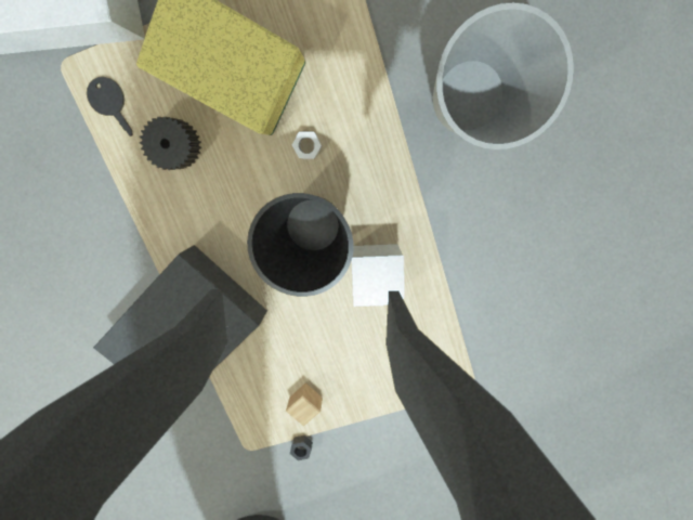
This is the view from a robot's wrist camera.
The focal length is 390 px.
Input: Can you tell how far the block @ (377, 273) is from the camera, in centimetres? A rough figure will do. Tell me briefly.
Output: It's roughly 29 cm from the lens.
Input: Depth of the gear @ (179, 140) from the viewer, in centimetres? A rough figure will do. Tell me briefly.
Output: 29 cm or so.
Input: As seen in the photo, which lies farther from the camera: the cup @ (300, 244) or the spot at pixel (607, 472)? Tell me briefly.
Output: The spot at pixel (607, 472) is the more distant one.
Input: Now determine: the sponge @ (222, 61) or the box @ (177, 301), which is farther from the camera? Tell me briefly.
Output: The box is deeper.
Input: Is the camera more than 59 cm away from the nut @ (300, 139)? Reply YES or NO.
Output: NO.
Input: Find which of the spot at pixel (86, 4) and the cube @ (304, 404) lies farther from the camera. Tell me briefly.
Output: The cube @ (304, 404), I'd say.
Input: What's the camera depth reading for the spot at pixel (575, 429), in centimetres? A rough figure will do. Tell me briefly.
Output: Roughly 37 cm from the viewpoint.
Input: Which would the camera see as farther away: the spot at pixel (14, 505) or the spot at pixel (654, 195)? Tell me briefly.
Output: The spot at pixel (654, 195) is the farther one.
